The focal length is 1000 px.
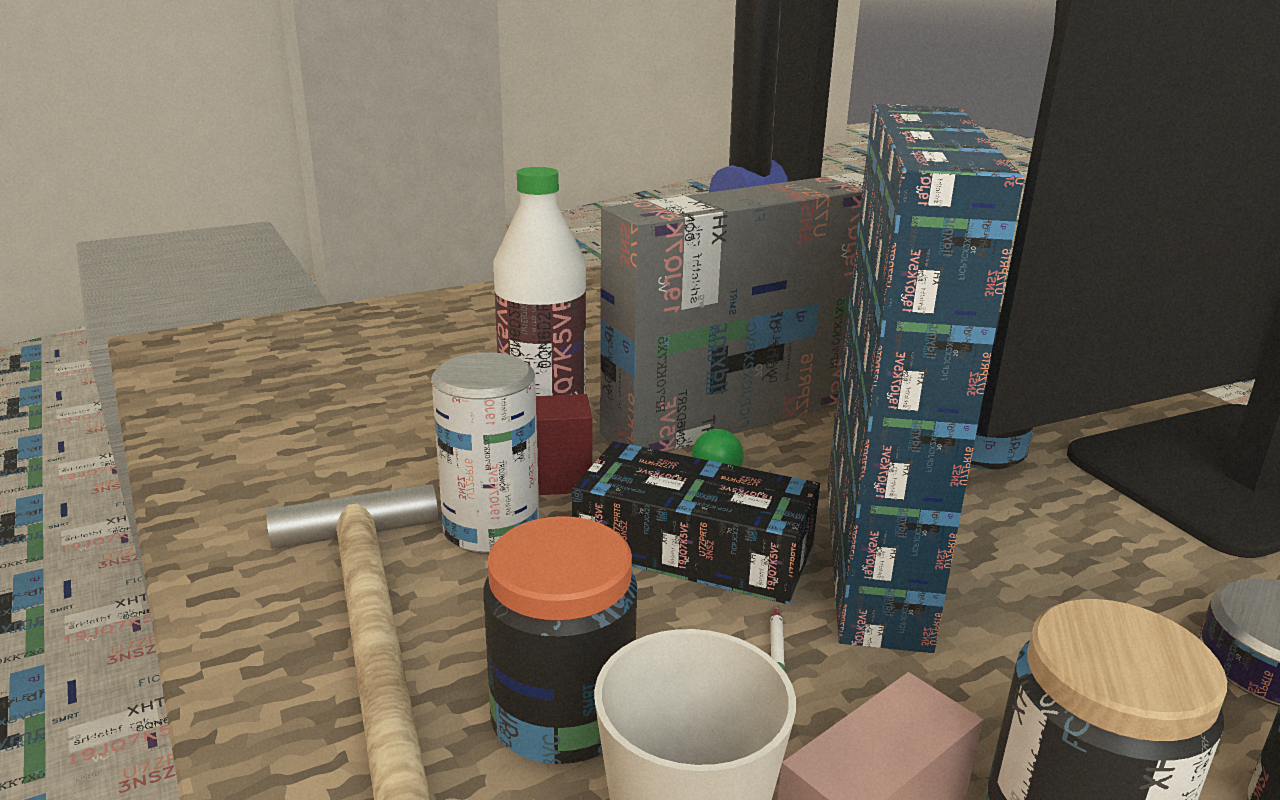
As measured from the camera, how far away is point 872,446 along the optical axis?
0.536m

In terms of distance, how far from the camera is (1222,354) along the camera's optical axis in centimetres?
70.7

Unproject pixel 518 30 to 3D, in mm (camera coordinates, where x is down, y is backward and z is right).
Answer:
(-1400, -3800, -460)

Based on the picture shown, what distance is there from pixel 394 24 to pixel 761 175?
220.8cm

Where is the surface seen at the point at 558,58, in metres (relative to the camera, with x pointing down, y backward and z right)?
(-1.356, -3.984, -0.324)

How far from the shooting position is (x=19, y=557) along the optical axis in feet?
6.354

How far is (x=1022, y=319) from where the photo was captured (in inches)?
24.06

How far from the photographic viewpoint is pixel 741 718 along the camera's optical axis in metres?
0.445

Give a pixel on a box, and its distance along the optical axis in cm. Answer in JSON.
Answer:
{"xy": [703, 518], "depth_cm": 62.5}

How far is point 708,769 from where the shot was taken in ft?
1.220

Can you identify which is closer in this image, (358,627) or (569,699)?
(569,699)

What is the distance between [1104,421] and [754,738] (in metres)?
0.571

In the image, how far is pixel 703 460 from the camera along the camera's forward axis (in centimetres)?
68.8

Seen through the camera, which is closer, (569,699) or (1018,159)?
(569,699)

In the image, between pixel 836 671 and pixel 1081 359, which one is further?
pixel 1081 359

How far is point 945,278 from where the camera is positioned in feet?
1.614

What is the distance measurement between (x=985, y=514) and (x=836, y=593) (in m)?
0.166

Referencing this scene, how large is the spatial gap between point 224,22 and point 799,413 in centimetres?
279.5
